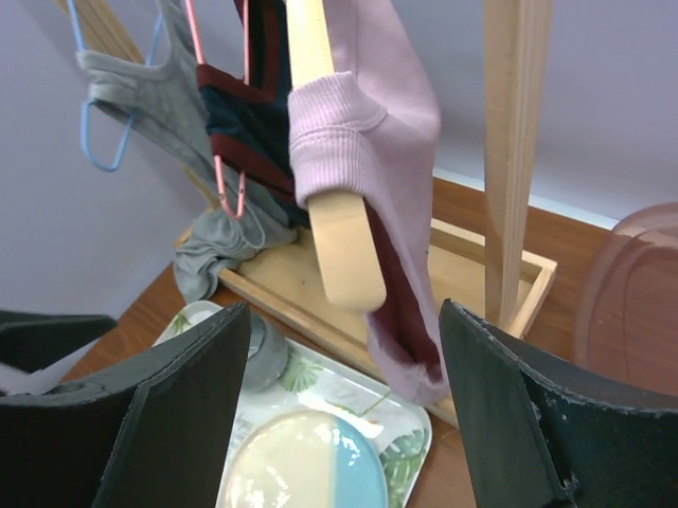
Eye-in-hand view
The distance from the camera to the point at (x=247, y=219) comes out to 0.564 meters.
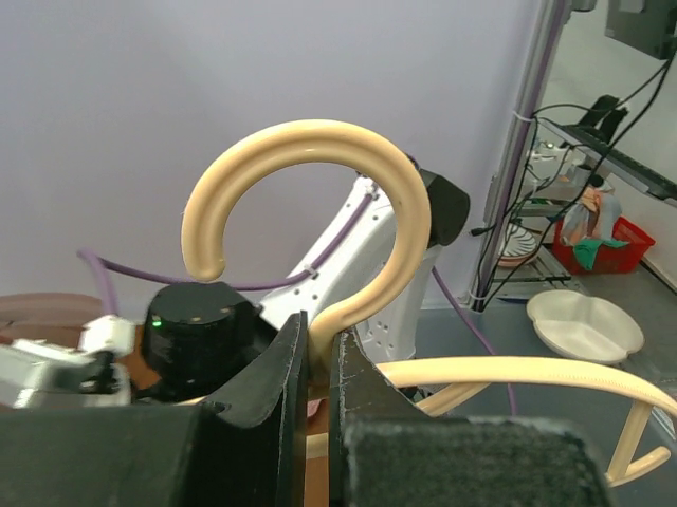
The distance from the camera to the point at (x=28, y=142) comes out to 0.671 meters.
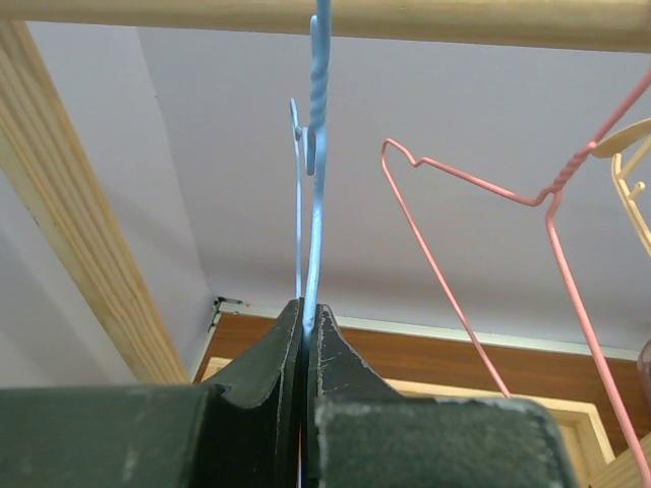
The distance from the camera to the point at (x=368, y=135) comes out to 0.512 meters.
